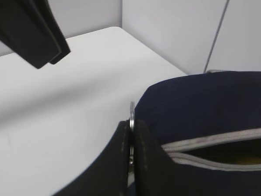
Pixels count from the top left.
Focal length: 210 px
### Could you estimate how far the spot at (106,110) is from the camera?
Approximately 465 mm

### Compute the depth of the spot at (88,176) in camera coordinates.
Approximately 70 mm

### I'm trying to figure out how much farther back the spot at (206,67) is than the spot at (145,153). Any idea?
Approximately 420 mm

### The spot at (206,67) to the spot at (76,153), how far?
Approximately 343 mm

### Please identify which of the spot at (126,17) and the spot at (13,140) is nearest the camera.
The spot at (13,140)

